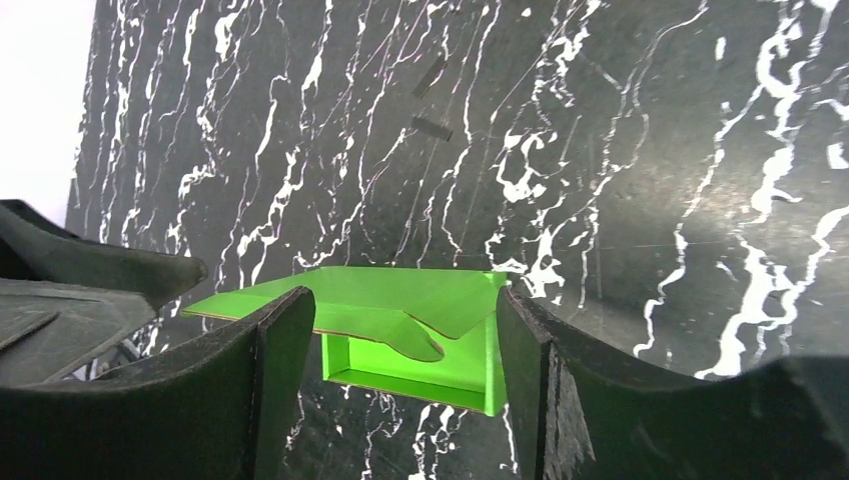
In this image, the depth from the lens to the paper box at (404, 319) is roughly 183mm.
